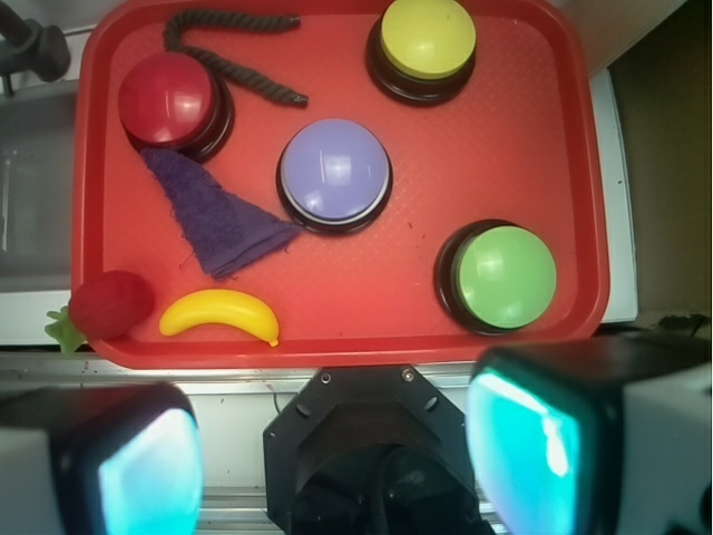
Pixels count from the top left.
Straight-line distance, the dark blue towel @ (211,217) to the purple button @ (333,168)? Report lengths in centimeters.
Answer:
9.6cm
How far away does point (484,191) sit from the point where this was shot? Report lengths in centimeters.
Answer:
29.1cm
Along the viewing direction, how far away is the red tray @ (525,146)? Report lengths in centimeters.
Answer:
29.4cm
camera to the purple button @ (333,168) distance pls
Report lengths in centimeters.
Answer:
25.0cm
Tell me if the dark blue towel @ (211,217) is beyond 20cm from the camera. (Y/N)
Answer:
Y
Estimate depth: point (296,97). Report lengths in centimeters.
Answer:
27.8cm
